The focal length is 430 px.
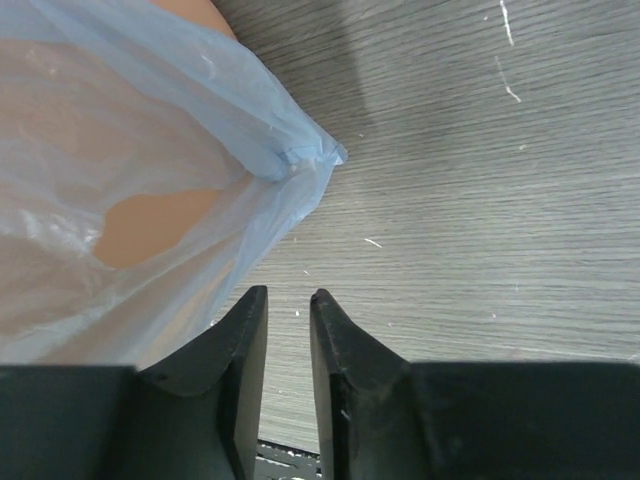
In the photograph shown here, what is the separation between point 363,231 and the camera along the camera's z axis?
0.763 feet

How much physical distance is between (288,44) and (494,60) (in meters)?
0.093

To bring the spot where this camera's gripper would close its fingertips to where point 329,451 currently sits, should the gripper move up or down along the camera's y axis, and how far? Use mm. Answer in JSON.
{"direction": "down", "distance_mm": 27}

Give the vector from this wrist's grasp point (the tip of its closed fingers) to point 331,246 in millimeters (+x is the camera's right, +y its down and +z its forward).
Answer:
(18, -16, 97)

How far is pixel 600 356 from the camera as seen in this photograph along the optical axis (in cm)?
20.7

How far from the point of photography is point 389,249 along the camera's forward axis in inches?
9.08

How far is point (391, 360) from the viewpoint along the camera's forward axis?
0.281ft

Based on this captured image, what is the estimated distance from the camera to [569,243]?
0.630 feet

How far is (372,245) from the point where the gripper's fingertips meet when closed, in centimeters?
9.6

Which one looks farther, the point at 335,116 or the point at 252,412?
the point at 335,116

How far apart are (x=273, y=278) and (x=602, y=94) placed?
7.47 inches

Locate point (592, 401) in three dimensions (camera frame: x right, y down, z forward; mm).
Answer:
(21, 12, 33)

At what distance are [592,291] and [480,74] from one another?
10.7 cm

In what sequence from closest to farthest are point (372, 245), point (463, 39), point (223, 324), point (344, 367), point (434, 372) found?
1. point (434, 372)
2. point (344, 367)
3. point (223, 324)
4. point (463, 39)
5. point (372, 245)

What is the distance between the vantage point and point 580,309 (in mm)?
202

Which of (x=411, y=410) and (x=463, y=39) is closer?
(x=411, y=410)

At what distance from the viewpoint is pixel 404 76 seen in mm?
192

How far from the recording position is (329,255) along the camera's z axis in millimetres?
249

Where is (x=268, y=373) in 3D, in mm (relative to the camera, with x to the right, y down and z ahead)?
(-38, 99, 316)

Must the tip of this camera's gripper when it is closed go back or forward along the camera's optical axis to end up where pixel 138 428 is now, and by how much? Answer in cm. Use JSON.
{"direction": "back", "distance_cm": 10.7}

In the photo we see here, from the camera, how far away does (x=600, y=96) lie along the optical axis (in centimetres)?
16.6

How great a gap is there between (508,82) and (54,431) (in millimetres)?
190

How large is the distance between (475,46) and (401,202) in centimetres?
7.5

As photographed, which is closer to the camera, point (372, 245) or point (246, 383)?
point (246, 383)

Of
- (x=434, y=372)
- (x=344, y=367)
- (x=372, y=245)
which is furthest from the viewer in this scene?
(x=372, y=245)

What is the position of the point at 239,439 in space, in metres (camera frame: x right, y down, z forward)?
(-0.017, 0.042, 0.089)

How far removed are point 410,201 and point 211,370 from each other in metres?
0.157
